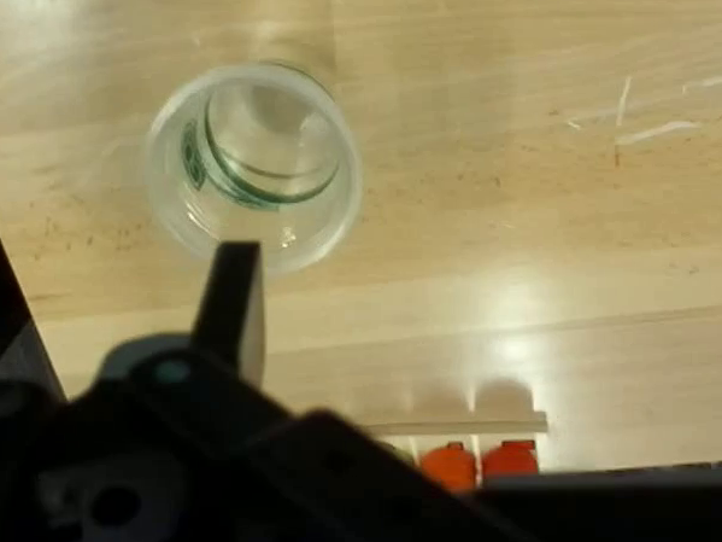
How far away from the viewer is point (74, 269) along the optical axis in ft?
1.831

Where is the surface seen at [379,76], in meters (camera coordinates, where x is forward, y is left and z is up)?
(0.478, -0.010, 0.106)

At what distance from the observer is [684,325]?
0.539 m

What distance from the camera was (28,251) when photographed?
555 millimetres

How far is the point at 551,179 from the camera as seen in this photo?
50.0 cm

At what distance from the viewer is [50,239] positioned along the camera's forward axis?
548mm

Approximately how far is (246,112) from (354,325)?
0.498 feet

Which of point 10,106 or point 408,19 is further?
point 10,106

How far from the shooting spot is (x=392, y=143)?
49.7cm

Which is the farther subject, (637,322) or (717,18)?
(637,322)

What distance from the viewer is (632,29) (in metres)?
0.454

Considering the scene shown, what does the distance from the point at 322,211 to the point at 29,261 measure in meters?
0.192

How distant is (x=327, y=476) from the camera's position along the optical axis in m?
0.085

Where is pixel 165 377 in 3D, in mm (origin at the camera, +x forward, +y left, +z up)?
(108, 24, -13)

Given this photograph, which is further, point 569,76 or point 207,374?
point 569,76

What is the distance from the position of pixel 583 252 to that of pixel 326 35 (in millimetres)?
196

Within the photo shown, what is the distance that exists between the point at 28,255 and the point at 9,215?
2.8 cm

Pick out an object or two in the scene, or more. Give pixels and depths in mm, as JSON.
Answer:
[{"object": "cups", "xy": [256, 167], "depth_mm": 512}]
